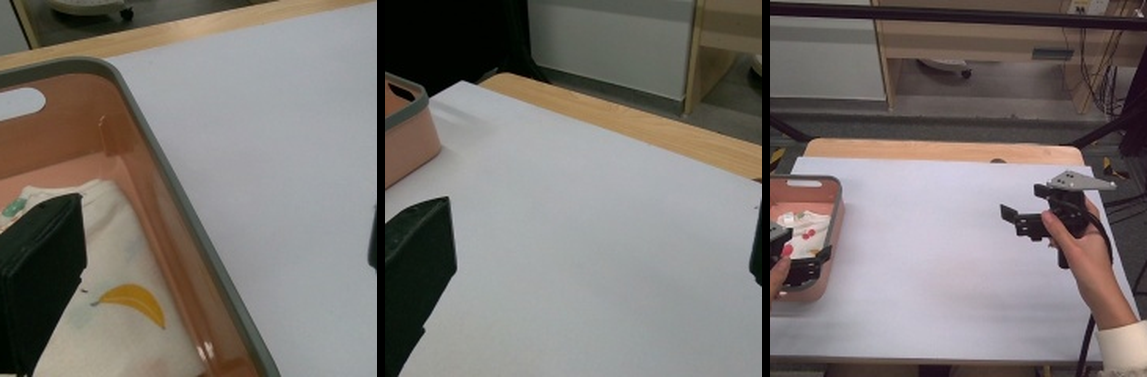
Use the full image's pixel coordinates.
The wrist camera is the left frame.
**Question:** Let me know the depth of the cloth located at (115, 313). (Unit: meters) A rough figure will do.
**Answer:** 0.21 meters.

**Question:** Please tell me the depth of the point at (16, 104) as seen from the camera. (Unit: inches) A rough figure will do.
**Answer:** 14 inches.

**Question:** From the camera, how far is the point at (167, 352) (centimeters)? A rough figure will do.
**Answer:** 20 centimeters.

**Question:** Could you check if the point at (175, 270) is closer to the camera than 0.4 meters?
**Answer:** Yes.

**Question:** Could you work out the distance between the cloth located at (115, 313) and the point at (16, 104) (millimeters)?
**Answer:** 255 millimeters.

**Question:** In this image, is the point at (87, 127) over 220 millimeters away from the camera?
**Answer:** Yes.

